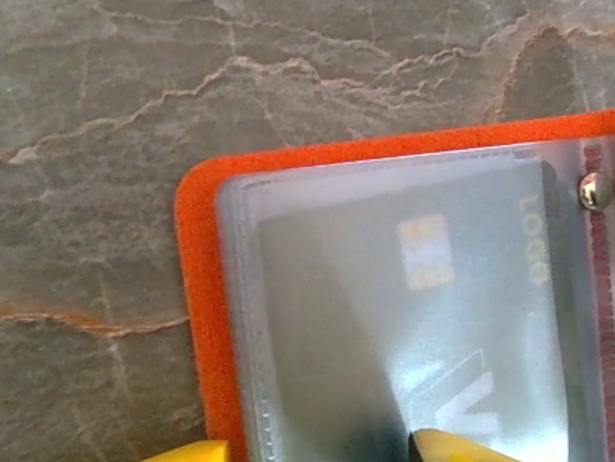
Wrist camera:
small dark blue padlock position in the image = Not in the image.
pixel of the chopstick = No chopstick in view.
distance from camera to pixel x=17, y=385 = 8.5 centimeters.
grey card pixel = x=450, y=288
